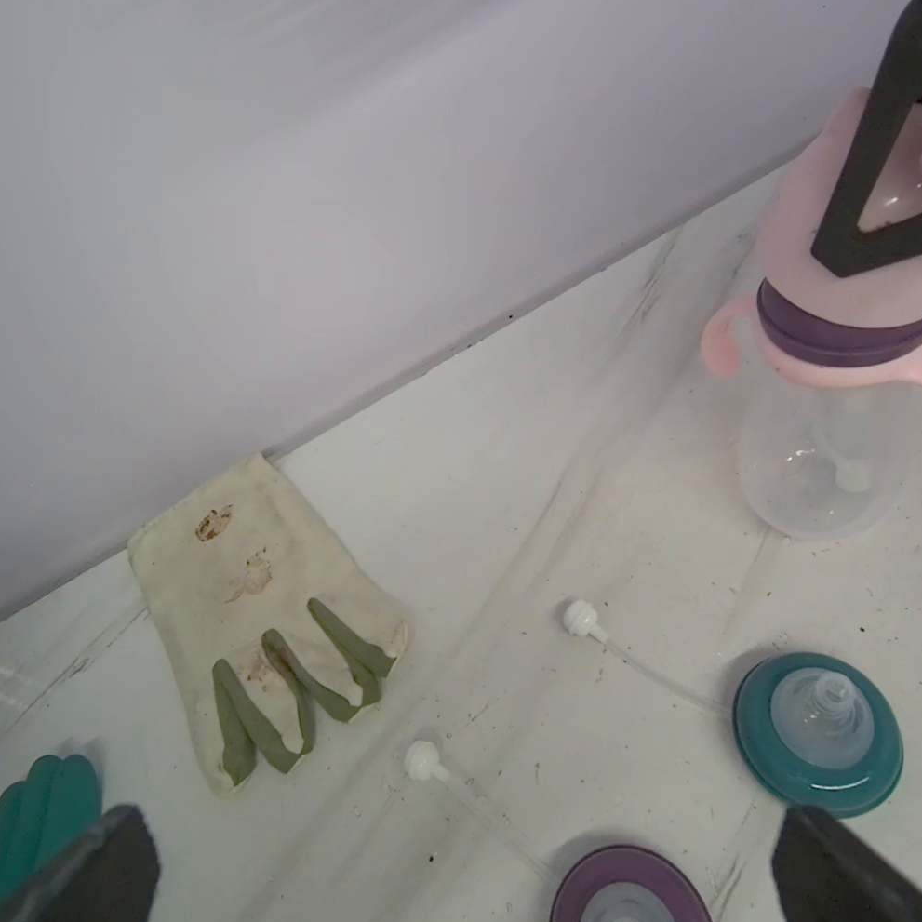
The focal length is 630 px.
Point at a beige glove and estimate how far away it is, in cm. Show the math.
Pixel: (281, 632)
Edge pixels: (175, 678), (347, 554)
Apparent size = √((347 - 175)² + (678 - 554)²) = 212 px
Physical size ≈ 13.7 cm
Depth = focal length · physical size / apparent size = 630 · 13.7 / 212 = 40.7 cm
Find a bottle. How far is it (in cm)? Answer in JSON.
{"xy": [852, 338], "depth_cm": 23.7}
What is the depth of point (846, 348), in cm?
24.0
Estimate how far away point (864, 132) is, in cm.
17.6
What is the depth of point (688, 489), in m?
0.39
